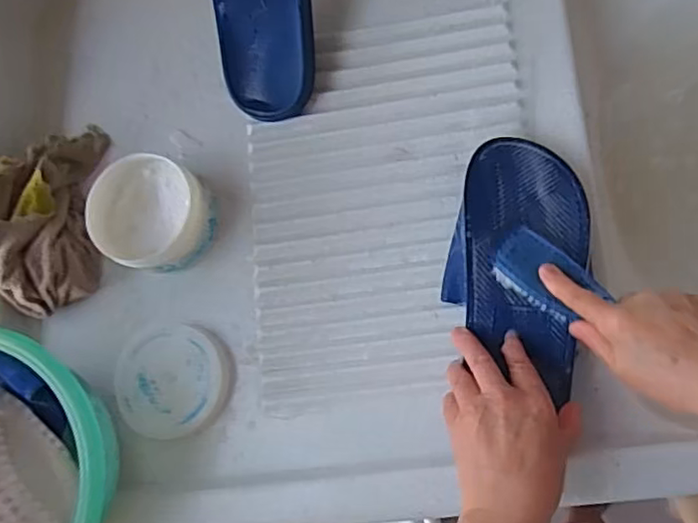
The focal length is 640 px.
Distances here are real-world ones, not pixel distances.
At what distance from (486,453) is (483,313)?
120mm

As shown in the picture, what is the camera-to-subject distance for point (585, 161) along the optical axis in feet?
1.719

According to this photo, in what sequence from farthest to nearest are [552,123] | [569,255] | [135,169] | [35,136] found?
[35,136] > [135,169] > [552,123] > [569,255]

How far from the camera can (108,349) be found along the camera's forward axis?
604 millimetres

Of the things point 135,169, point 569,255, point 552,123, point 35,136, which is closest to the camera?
point 569,255

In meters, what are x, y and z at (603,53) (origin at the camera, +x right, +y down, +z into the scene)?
(0.258, -0.211, 0.616)

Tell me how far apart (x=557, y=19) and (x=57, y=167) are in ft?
1.568

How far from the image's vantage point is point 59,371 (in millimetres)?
514

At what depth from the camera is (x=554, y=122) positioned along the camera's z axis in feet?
1.750

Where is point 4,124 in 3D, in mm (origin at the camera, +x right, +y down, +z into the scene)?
(-318, -130, 662)

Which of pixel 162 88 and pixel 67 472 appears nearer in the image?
pixel 67 472

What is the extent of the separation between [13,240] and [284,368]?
25.6 centimetres

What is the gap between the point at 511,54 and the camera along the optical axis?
1.835 feet

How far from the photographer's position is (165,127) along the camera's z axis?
0.637 metres

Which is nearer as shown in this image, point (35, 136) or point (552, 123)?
point (552, 123)

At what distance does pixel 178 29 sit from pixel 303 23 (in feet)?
0.458

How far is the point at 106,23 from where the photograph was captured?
26.02 inches

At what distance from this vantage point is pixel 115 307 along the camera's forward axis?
61.8 centimetres

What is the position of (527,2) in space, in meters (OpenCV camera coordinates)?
(0.164, -0.237, 0.566)

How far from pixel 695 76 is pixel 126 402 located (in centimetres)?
61.5

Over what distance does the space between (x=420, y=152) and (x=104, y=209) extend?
0.910ft

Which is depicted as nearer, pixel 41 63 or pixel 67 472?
pixel 67 472

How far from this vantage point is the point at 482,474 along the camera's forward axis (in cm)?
39.7
